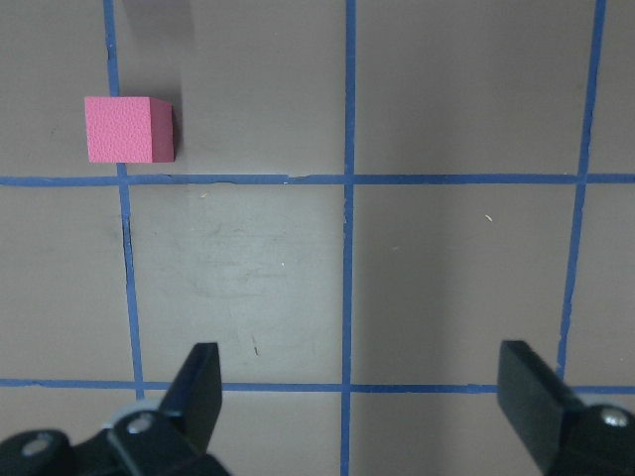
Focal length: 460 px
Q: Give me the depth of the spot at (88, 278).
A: About 0.513 metres.
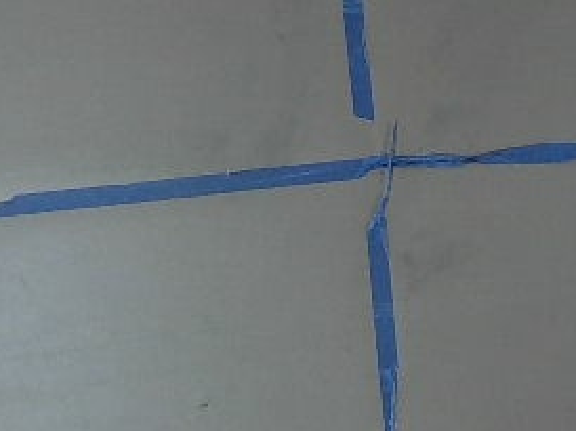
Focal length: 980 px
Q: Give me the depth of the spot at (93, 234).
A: About 0.482 metres.
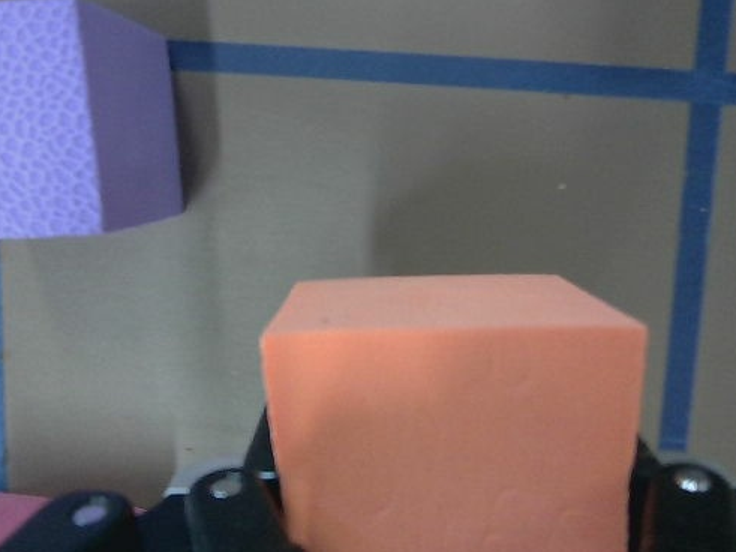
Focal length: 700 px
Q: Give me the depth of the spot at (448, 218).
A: About 0.232 metres.
